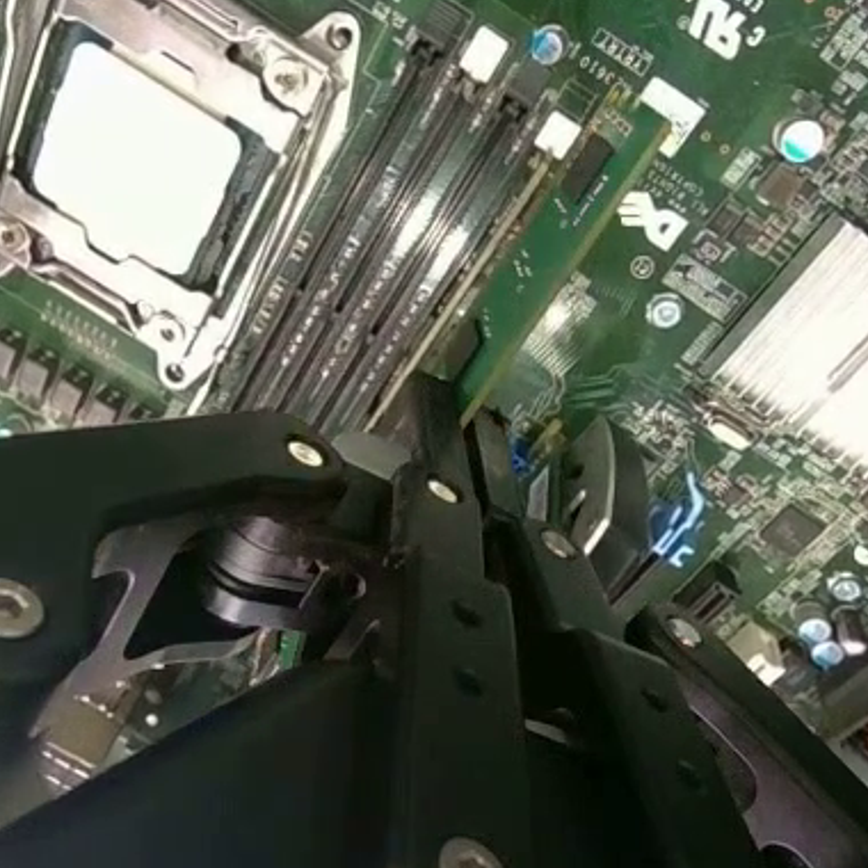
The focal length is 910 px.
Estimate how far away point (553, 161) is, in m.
0.192
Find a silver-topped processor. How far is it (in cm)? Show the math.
Location: (131, 161)
Opposite edges: (45, 119), (219, 212)
Span in pixels = √((219 − 45)² + (212 − 119)²) = 197 px
Actual span ≈ 4.5 cm
Distance = focal length × actual span ÷ span in pixels = 910 × 4.5 ÷ 197 = 20.8 cm
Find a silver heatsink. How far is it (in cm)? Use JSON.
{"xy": [855, 327], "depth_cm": 18.8}
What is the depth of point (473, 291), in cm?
21.0
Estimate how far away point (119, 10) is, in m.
0.192
